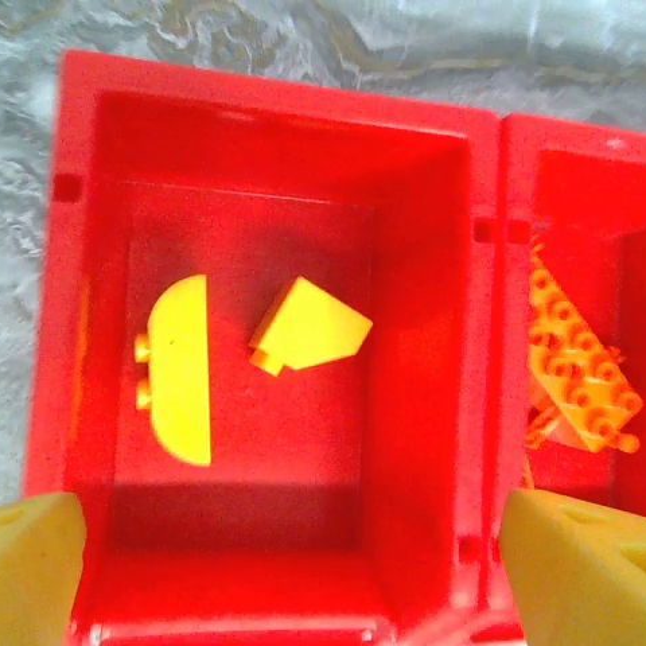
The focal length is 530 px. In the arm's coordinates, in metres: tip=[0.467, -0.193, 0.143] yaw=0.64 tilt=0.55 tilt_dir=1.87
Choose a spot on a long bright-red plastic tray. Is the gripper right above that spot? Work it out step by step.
Long bright-red plastic tray: at (62, 288)
Where the gripper would land: (231, 433)
Error right in the picture ≈ -0.048 m
Error up in the picture ≈ 0.046 m
Picture right, in the arm's axes = (cos(yaw), sin(yaw)) = (cos(0.64), sin(0.64)) = (0.802, 0.597)
Picture up, in the arm's axes = (-sin(yaw), cos(yaw)) = (-0.597, 0.802)
Move = error right × picture right + error up × picture up = -0.048 × (0.802, 0.597) + 0.046 × (-0.597, 0.802) = (-0.066, 0.008) m
Goal = tip + move = (0.467, -0.193) + (-0.066, 0.008) = (0.401, -0.185) m
Distance to move = √((-0.066)² + 0.008²) = 0.066 m
Lined up (within 0.02 m)? 0.066 ≥ 0.02, so no
